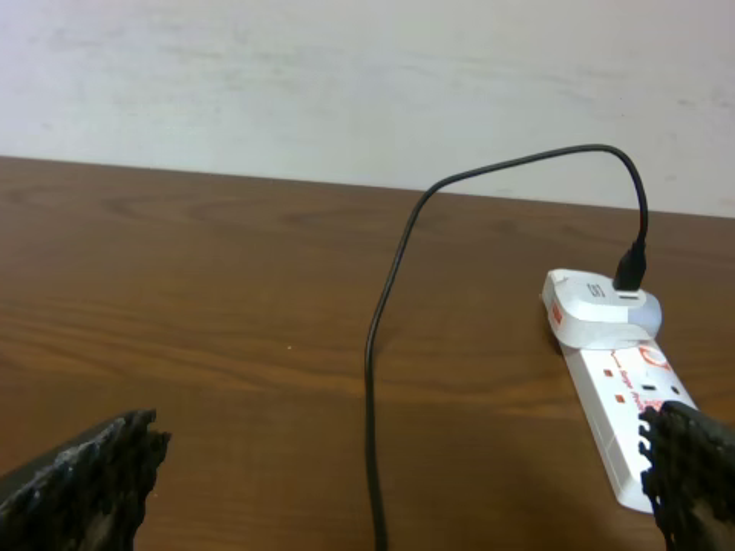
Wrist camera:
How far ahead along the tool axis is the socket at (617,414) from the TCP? 163 mm.
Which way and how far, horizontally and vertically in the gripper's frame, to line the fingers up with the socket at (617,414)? Right: 134 mm, down: 128 mm.
